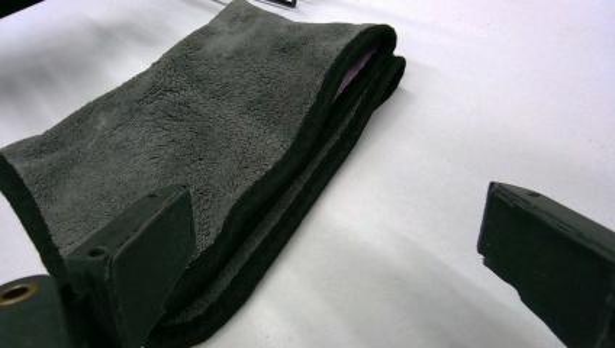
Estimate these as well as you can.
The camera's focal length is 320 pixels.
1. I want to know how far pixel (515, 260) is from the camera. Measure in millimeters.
I'd estimate 79 millimeters.
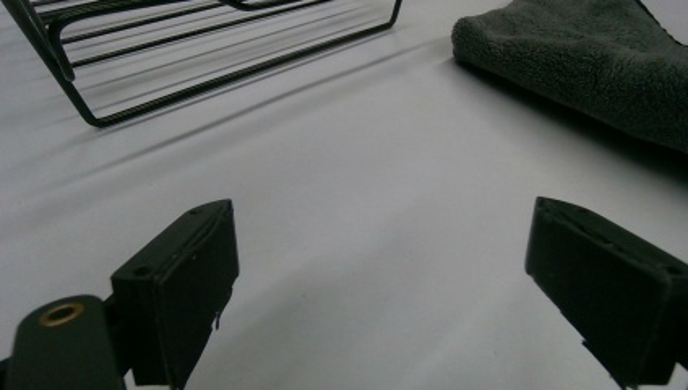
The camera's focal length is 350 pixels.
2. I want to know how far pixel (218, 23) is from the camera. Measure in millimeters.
I'd estimate 231 millimeters.
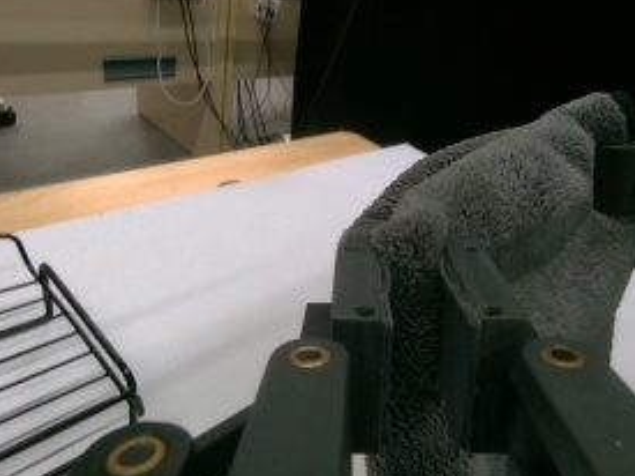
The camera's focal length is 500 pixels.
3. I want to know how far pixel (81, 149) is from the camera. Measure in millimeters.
I'd estimate 1792 millimeters.
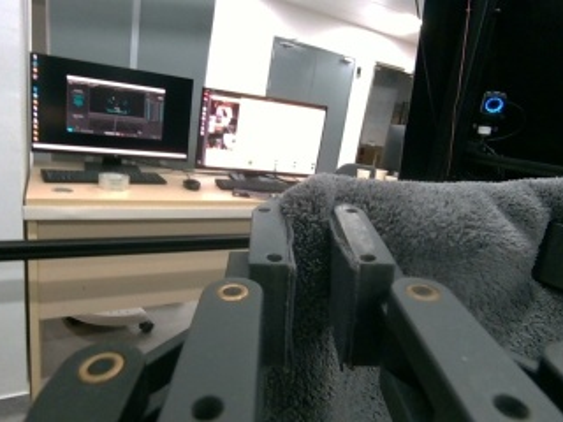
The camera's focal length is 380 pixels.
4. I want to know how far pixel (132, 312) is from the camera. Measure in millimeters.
I'd estimate 1710 millimeters.
